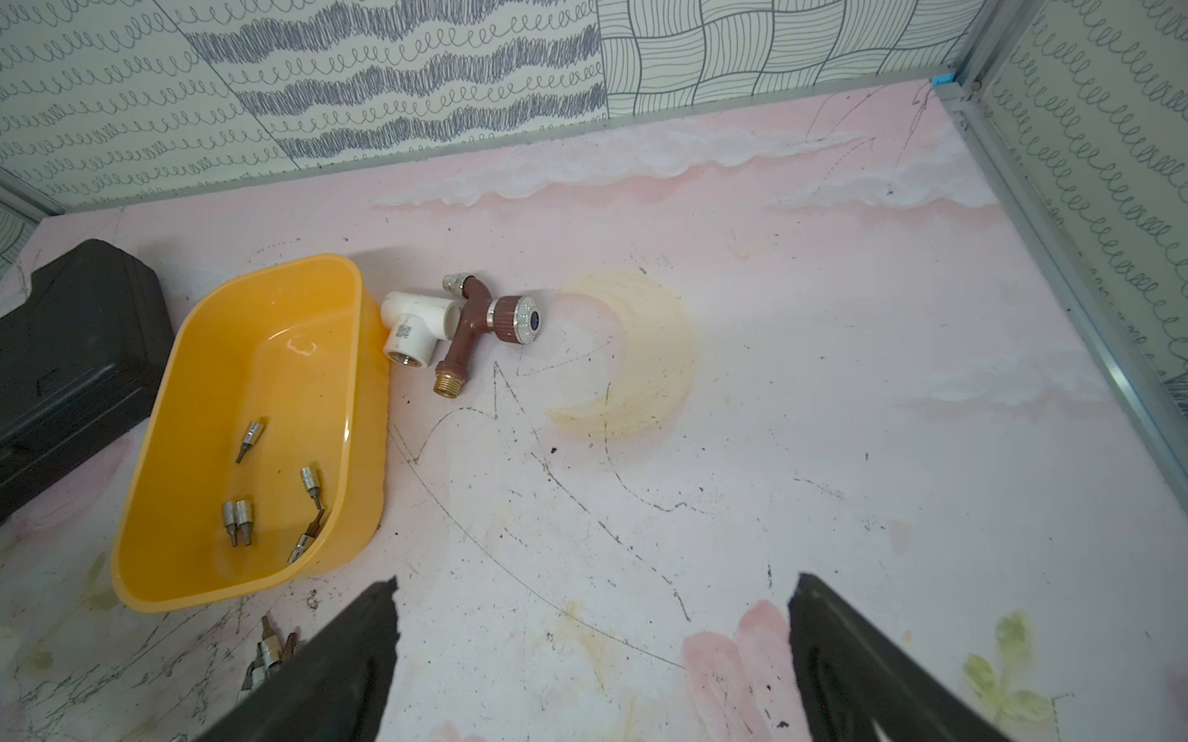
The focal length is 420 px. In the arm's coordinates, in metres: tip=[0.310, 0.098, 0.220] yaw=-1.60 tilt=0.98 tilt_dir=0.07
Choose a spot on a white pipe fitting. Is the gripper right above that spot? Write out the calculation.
White pipe fitting: pixel (422, 318)
Where the gripper would land: (634, 608)
Gap right in the picture ≈ -0.169 m
Gap up in the picture ≈ 0.201 m
Picture right, in the arm's axes = (cos(yaw), sin(yaw)) = (cos(-1.60), sin(-1.60)) = (-0.029, -1.000)
Picture up, in the arm's axes = (-sin(yaw), cos(yaw)) = (1.000, -0.029)
Move = gap right · picture right + gap up · picture up = -0.169 · (-0.029, -1.000) + 0.201 · (1.000, -0.029) = (0.206, 0.163) m
Target = tip + move = (0.310, 0.098) + (0.206, 0.163) = (0.516, 0.261) m
Distance to move = √(0.206² + 0.163²) = 0.263 m
Lined up (within 0.02 m)? 0.263 ≥ 0.02, so no
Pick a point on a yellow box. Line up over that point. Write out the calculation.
Yellow box: pixel (278, 349)
Where the gripper would land: (634, 608)
Gap right in the picture ≈ -0.333 m
Gap up in the picture ≈ 0.202 m
Picture right, in the arm's axes = (cos(yaw), sin(yaw)) = (cos(-1.60), sin(-1.60)) = (-0.029, -1.000)
Picture up, in the arm's axes = (-sin(yaw), cos(yaw)) = (1.000, -0.029)
Move = gap right · picture right + gap up · picture up = -0.333 · (-0.029, -1.000) + 0.202 · (1.000, -0.029) = (0.212, 0.327) m
Target = tip + move = (0.310, 0.098) + (0.212, 0.327) = (0.522, 0.425) m
Distance to move = √(0.212² + 0.327²) = 0.390 m
Lined up to begin with (within 0.02 m)? 0.390 ≥ 0.02, so no
